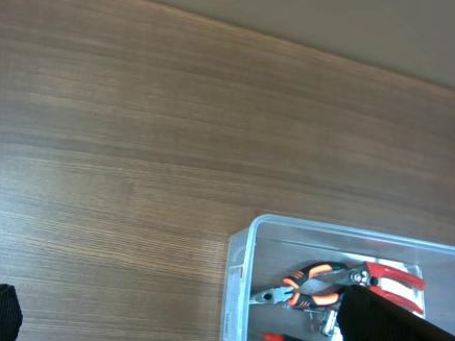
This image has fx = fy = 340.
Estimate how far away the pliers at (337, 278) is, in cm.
42.7
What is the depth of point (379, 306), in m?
0.078
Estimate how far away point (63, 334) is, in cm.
36.8
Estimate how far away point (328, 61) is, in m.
0.539
